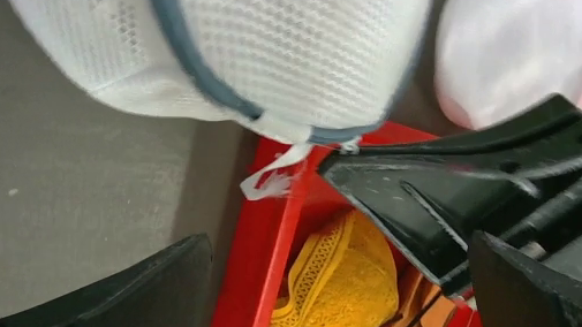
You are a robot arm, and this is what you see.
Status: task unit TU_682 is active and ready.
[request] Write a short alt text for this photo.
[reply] A white mesh item with grey trim hangs over an open bin with a yellow item inside.
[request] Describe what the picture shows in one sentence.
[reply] A gripper with dark fingers is near a white mesh item with grey trim, above an open container holding a yellow textured item and other things, on a grey surface.
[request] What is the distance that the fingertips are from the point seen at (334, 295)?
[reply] Approximately 22.2 cm.
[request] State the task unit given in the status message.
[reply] The task unit is TU_682.
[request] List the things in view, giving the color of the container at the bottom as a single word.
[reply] Red
